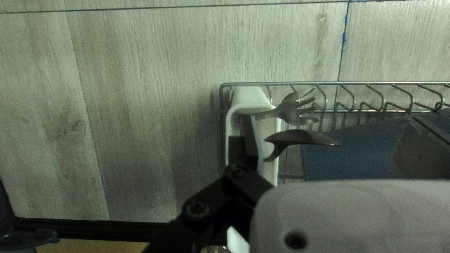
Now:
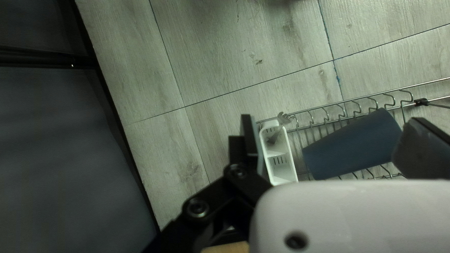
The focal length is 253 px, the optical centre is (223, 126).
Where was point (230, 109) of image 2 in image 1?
[149, 38]
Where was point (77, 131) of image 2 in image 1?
out of view
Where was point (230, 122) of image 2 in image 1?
[145, 62]
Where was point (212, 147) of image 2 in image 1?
[108, 98]
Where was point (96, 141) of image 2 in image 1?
out of view
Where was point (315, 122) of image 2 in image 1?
hidden
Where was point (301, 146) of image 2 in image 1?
hidden
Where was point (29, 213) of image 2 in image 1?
out of view
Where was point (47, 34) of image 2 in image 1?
out of view
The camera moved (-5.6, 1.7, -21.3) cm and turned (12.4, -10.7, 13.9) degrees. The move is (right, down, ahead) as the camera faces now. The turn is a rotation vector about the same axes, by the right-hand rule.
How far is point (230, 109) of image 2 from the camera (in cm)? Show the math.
Match in image 1: (149, 38)
Lens distortion: small
With the camera's turn undone = (149, 38) rotated by (-12.4, 10.7, -13.9) degrees = (189, 111)
Disparity in x = 189 - 230 = -41 px
Pixels from centre = 189 - 223 = -34 px
Depth = (focal length × move right - pixels from centre × move ahead) / disparity = (253 × (-5.6) - (-34) × (-21.3)) / (-41) = (-1416.8 - 724.2) / (-41) = -2141 / (-41) = 52.2 cm
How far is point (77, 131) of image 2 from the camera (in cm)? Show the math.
Match in image 1: out of view, so can't triangulate
Depth ≈ 52.2 cm
